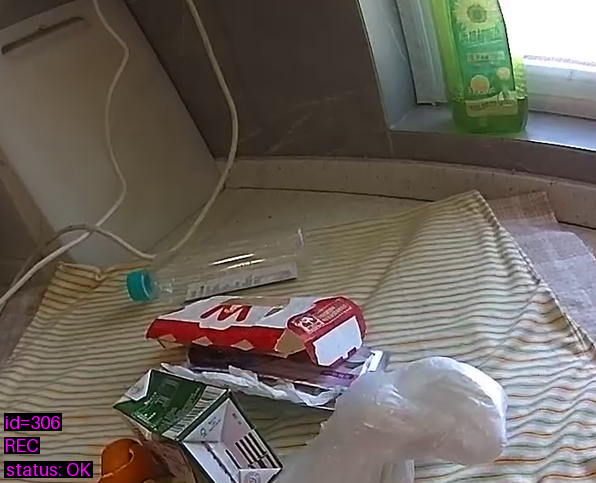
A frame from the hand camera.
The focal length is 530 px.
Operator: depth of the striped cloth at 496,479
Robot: Around 10.6 in.
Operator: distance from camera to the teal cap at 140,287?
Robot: Around 20.5 in.
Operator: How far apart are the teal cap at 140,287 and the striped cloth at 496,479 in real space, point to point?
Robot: Around 15.2 in.
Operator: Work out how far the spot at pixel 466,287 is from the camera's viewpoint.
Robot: Around 17.3 in.
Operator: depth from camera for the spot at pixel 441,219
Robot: Around 21.3 in.
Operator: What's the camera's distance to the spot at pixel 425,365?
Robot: Around 10.4 in.
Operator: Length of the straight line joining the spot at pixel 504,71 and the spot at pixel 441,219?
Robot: Around 7.3 in.
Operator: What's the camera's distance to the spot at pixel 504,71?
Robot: Around 20.8 in.
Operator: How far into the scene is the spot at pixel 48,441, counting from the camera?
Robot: Around 15.3 in.
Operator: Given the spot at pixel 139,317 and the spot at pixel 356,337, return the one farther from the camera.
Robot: The spot at pixel 139,317.
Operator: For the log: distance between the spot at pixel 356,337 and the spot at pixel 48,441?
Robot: Around 10.8 in.
